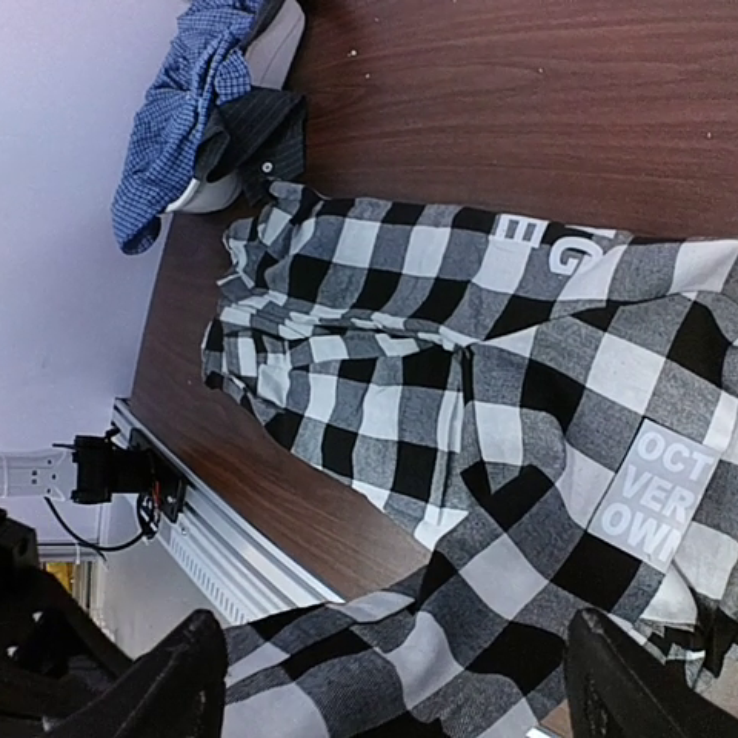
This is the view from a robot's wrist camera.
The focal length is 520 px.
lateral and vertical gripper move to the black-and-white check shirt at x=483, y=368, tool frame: 5 cm right, then 4 cm down
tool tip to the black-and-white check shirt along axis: 22 cm
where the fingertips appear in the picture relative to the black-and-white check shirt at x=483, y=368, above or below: below
